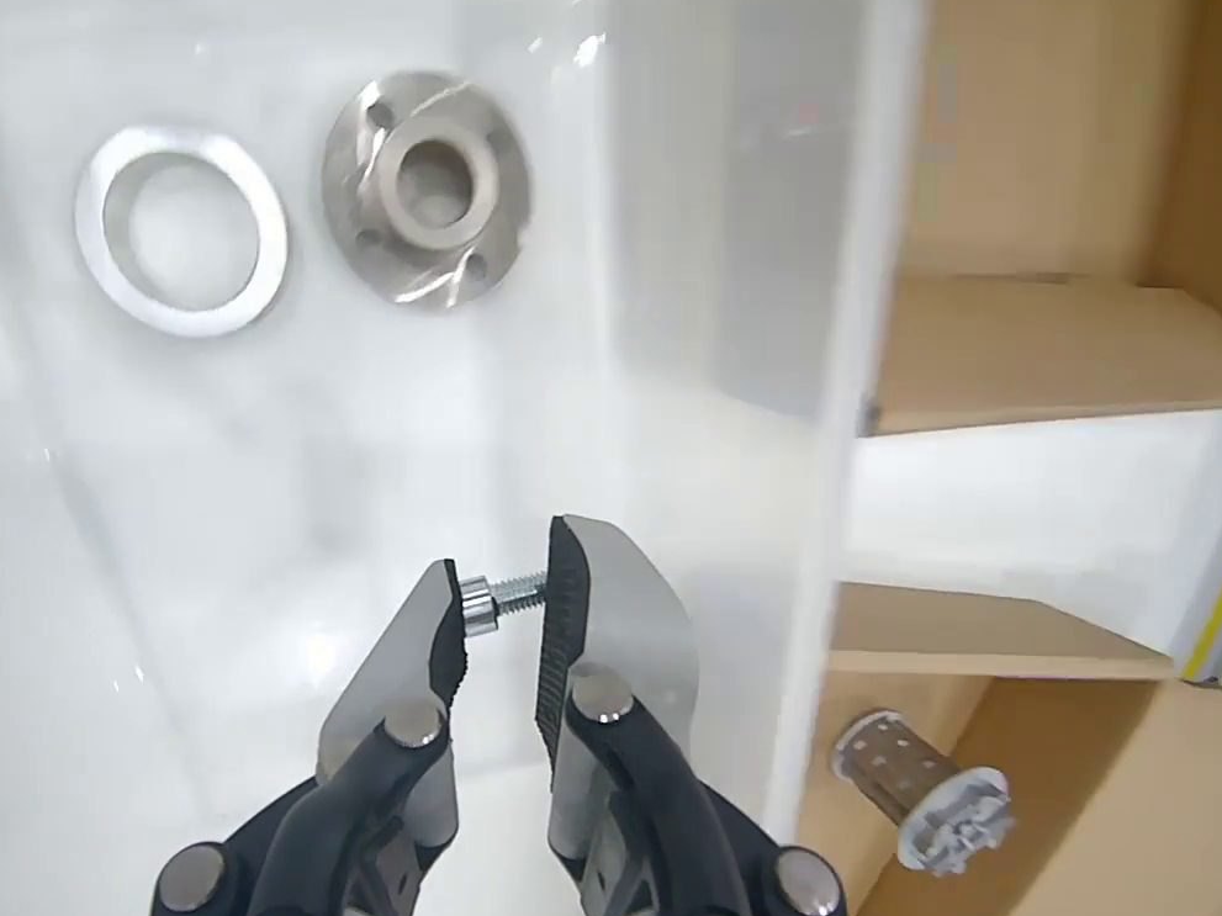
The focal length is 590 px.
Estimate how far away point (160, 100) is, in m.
0.143
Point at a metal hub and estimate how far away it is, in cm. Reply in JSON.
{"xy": [424, 164], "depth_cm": 15.5}
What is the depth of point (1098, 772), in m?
0.245
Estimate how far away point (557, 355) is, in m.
0.191
